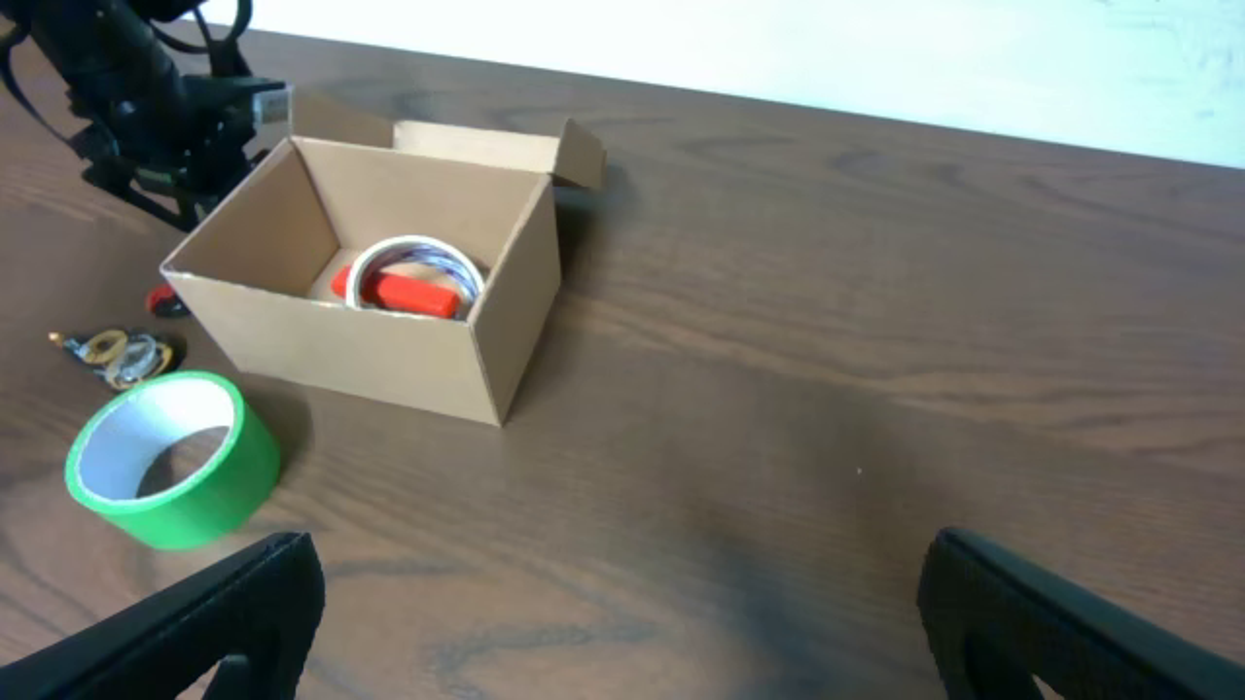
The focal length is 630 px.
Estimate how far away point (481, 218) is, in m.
0.448
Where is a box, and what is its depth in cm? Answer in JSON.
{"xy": [370, 177], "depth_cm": 44.2}
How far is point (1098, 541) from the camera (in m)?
0.348
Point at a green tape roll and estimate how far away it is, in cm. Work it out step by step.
Pixel: (187, 401)
Opposite edges: (113, 400), (238, 525)
Size in pixels = √((238 - 113)² + (525 - 400)²) = 177 px
Actual size ≈ 10.0 cm
Distance = focal length · actual size / size in pixels = 630 · 10.0 / 177 = 35.6 cm
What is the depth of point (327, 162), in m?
0.440
